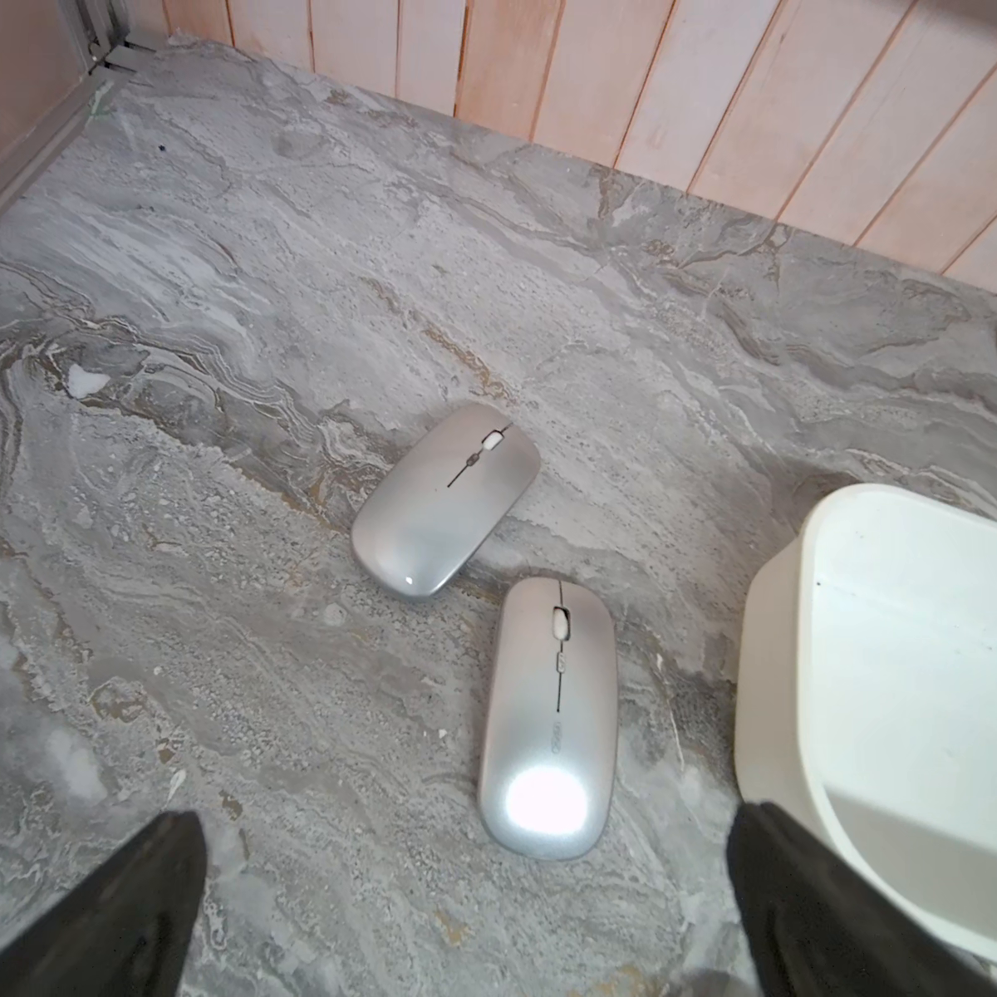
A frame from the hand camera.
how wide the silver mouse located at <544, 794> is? 2.1 in
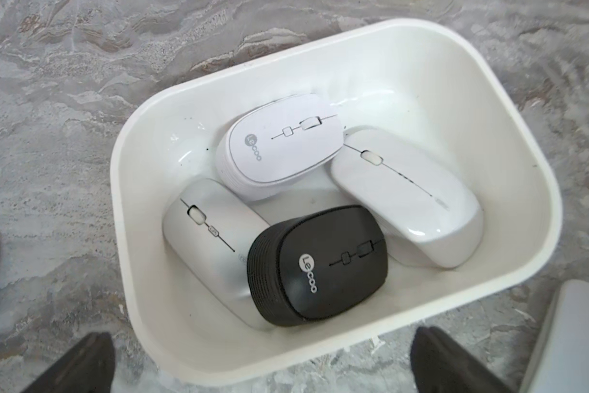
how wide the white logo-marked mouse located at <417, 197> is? 2.3 in
